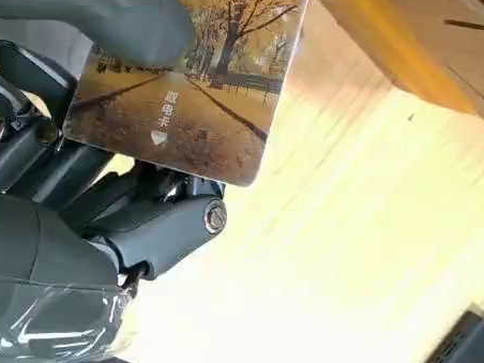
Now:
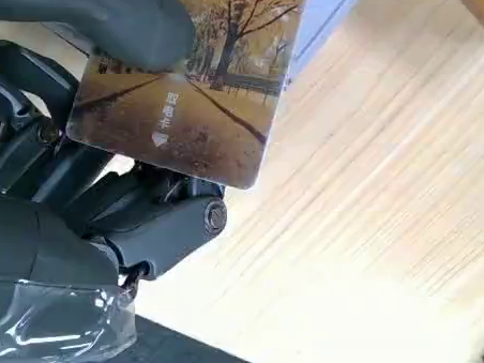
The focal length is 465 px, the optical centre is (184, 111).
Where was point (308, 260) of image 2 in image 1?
[266, 289]
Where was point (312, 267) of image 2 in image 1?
[269, 295]
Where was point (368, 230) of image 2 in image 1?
[314, 257]
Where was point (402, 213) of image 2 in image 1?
[340, 239]
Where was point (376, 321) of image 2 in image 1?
[326, 346]
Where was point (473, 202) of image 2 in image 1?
[395, 227]
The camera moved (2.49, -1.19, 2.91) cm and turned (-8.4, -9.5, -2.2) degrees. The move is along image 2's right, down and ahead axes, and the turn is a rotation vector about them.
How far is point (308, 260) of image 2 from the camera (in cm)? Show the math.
Same point in image 1: (266, 289)
Lens distortion: small
Corrected for the turn = (266, 289) rotated by (8.4, 9.5, 2.2) degrees = (337, 225)
Disparity in y = 225 − 260 = -35 px
Pixels from centre = 225 − 111 = 114 px
Depth = (focal length × move down − pixels from centre × move ahead) / disparity = (465 × (-1.19) − 114 × 2.91) / (-35) = (-553.35 − 331.74) / (-35) = -885.09 / (-35) = 25.3 cm
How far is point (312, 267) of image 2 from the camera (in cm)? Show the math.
Same point in image 1: (269, 295)
Lens distortion: small
Corrected for the turn = (269, 295) rotated by (8.4, 9.5, 2.2) degrees = (340, 230)
Disparity in y = 230 − 267 = -37 px
Pixels from centre = 230 − 111 = 119 px
Depth = (focal length × move down − pixels from centre × move ahead) / disparity = (465 × (-1.19) − 119 × 2.91) / (-37) = (-553.35 − 346.29) / (-37) = -899.64 / (-37) = 24.3 cm
